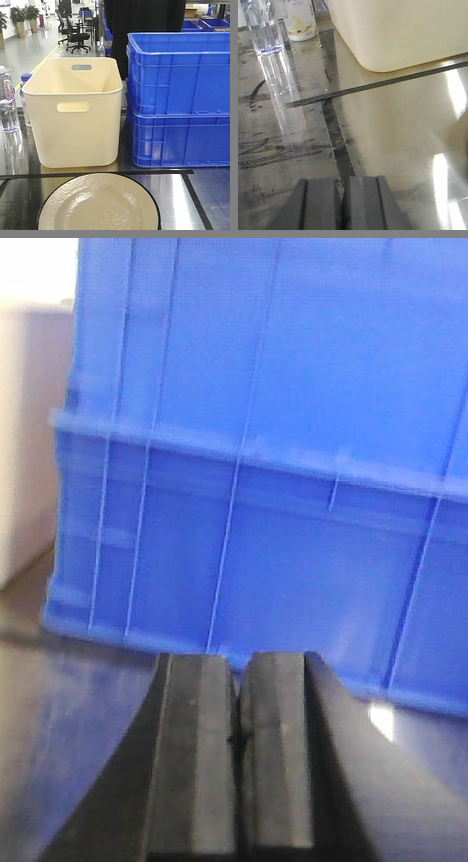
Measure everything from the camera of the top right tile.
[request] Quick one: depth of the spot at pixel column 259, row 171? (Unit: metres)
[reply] 0.366 metres
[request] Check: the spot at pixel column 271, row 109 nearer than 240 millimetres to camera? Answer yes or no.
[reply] No
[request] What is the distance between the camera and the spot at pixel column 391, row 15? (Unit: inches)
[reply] 18.2 inches
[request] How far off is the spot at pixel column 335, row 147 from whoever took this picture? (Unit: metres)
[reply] 0.386 metres
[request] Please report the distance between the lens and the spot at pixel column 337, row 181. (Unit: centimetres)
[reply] 33.4 centimetres
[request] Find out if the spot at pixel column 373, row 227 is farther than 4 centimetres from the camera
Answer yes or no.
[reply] Yes
